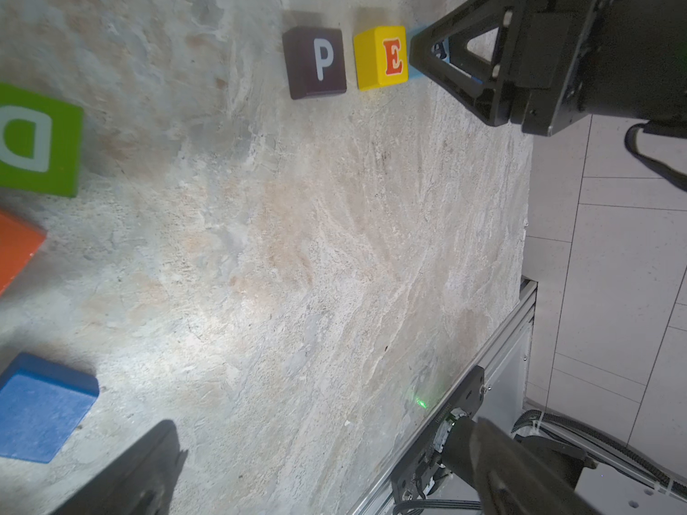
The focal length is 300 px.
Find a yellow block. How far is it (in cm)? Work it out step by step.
Position in the image: (381, 44)
Edges: (355, 60), (407, 55)
Apparent size = √((407 - 355)² + (60 - 55)²) = 52 px
Real size ≈ 3.3 cm
Depth = focal length · real size / apparent size = 300 · 3.3 / 52 = 19.0 cm
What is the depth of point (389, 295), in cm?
26.8
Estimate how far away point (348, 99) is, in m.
0.192
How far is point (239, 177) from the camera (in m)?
0.158
